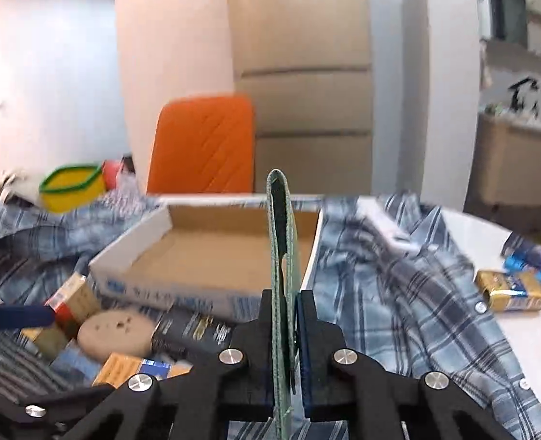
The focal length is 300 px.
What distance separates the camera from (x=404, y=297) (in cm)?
26.8

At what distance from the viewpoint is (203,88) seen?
155.4 cm

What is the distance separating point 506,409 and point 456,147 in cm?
121.2

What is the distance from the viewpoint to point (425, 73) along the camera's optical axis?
1.00m

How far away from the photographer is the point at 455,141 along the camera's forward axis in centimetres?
104.5

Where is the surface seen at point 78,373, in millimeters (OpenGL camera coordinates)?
(-162, -126, -184)

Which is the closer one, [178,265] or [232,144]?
[178,265]

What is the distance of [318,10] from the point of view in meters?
0.86

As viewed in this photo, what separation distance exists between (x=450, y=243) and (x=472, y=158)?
100.7 cm

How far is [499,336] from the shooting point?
0.20 metres

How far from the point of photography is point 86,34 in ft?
7.68

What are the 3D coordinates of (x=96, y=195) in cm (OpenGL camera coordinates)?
(-33.9, 4.8, -50.4)

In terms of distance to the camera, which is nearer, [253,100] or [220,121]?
[220,121]

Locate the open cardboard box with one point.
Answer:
(209, 258)

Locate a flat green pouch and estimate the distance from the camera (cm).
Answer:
(283, 244), 11.1 cm

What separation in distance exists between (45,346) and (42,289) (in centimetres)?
14.6

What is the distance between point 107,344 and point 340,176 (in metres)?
1.06

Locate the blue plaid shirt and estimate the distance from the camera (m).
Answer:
[407,311], 0.250 m

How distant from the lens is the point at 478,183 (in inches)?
46.28

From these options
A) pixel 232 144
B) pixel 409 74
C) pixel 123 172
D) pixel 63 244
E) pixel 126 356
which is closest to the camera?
pixel 126 356
